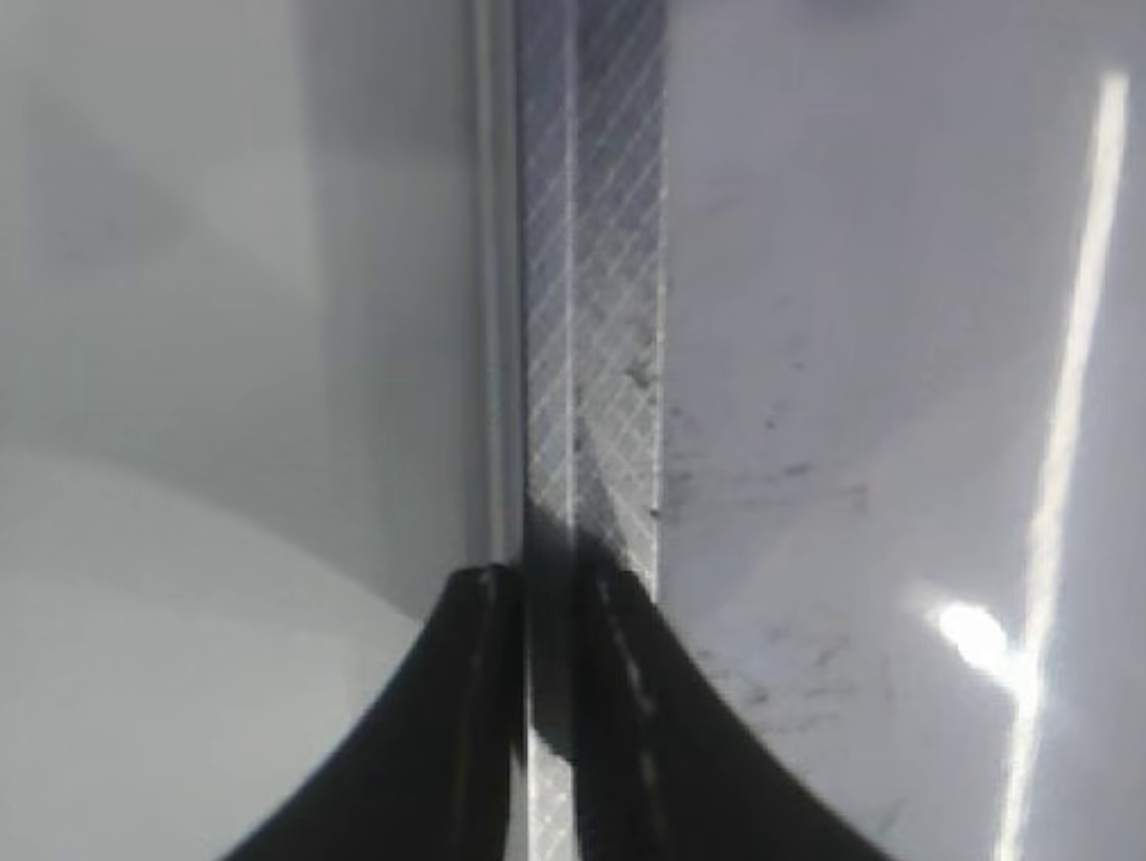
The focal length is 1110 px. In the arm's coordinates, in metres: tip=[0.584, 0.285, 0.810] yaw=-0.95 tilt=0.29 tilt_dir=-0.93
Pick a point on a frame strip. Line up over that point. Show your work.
Frame strip: pixel (592, 193)
Going straight down, the gripper lands at: (529, 624)
Gap right in the image ≈ 0.005 m
Gap up in the image ≈ 0.049 m
Image right, in the arm's axes = (cos(yaw), sin(yaw)) = (cos(-0.95), sin(-0.95)) = (0.582, -0.813)
Image up, in the arm's axes = (-sin(yaw), cos(yaw)) = (0.813, 0.582)
Move = gap right × image right + gap up × image up = 0.005 × (0.582, -0.813) + 0.049 × (0.813, 0.582) = (0.043, 0.024) m
Goal = tip + move = (0.584, 0.285) + (0.043, 0.024) = (0.627, 0.309) m
Length of the move = √(0.043² + 0.024²) = 0.049 m
Lined up to begin with (within 0.02 m)? 0.049 ≥ 0.02, so no
